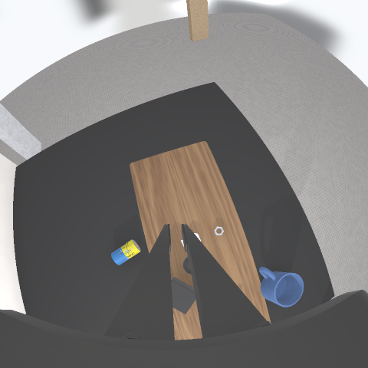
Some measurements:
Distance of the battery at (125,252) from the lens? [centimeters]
About 36.5 centimeters.

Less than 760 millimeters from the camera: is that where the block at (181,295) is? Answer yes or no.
yes

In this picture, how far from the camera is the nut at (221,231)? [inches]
The depth is 15.6 inches.

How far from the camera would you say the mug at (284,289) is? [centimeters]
Close to 33.7 centimeters.

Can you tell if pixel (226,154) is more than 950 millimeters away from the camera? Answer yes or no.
no

